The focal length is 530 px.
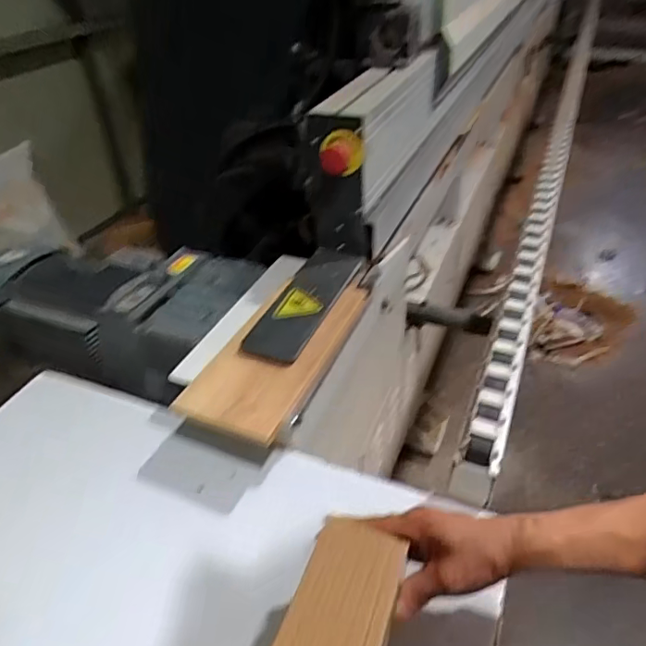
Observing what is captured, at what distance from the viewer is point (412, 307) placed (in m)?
1.183

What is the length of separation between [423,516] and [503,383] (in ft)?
0.797

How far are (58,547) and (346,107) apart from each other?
669 mm

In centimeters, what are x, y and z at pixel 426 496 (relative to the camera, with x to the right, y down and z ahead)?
(12.2, 20.4, 61.9)

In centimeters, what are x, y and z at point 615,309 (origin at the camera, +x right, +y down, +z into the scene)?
(135.4, -6.2, 242.9)

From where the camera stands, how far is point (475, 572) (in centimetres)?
42.4

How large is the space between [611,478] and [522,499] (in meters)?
0.361

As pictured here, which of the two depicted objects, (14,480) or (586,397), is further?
(586,397)

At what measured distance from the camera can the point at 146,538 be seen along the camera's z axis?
2.109ft

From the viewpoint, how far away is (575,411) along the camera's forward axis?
75.08 inches

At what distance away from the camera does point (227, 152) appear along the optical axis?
0.976 m

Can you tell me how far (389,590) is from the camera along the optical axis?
0.417 meters

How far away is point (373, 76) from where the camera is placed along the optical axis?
839 mm

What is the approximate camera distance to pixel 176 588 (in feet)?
2.049

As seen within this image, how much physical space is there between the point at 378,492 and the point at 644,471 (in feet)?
5.386

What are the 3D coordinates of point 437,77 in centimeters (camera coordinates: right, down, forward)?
(20.7, -44.6, 95.4)

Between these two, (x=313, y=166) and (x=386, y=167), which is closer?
(x=386, y=167)

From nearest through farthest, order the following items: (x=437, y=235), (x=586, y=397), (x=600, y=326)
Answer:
(x=437, y=235), (x=586, y=397), (x=600, y=326)

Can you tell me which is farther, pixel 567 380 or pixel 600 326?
pixel 600 326

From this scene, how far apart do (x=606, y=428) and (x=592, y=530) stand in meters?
1.659

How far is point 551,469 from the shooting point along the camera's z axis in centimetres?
178.5

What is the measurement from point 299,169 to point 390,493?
59.7 centimetres

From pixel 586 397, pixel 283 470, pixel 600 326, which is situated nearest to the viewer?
pixel 283 470
